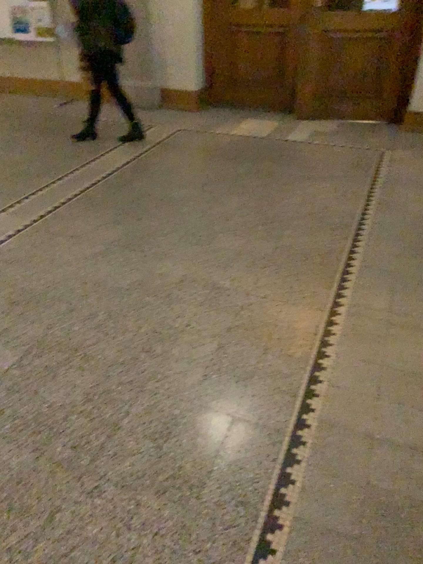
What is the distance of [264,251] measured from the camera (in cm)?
289

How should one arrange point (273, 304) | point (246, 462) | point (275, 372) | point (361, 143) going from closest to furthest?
point (246, 462) < point (275, 372) < point (273, 304) < point (361, 143)

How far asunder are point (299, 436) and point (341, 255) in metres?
1.40

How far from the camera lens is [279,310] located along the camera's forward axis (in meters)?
2.38

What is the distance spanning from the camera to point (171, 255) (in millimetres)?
2852

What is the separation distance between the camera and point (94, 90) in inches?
173

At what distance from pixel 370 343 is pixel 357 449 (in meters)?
0.62

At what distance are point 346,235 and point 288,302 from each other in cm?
88

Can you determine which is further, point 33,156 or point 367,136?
point 367,136

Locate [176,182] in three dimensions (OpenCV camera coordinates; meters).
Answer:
(-0.28, -0.77, 3.85)

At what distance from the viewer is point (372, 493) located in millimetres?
1529

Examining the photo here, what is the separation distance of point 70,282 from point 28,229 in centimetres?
80

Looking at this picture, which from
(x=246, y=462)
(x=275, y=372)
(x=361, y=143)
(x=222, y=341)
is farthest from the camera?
(x=361, y=143)

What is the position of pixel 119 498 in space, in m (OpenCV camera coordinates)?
(-0.30, 0.72, 1.52)

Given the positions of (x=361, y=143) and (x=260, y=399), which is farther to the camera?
(x=361, y=143)

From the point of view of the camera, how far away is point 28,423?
178cm

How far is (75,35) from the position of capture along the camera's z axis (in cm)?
418

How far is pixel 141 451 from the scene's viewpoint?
1671mm

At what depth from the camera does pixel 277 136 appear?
4.90 meters

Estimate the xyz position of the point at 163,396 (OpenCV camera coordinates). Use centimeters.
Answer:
(-19, 49, 189)

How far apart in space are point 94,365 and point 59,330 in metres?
0.33

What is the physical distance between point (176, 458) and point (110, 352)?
649 millimetres

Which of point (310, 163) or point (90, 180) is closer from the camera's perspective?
point (90, 180)
